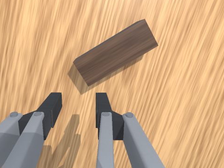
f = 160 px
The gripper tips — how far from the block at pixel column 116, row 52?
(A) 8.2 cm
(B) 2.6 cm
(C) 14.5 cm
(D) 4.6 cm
(A) 8.2 cm
